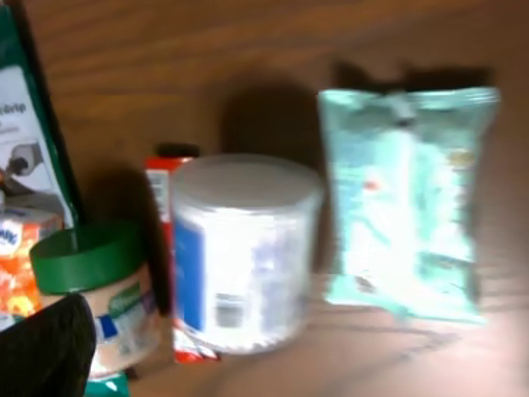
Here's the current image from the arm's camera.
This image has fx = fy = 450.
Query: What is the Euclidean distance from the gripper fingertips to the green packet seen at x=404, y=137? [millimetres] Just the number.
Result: 141
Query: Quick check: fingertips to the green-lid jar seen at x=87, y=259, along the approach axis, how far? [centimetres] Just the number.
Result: 14.5
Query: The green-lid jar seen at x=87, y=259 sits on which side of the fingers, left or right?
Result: left
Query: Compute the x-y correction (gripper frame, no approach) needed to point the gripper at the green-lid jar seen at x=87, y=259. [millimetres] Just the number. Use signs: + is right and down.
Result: (-134, 88)
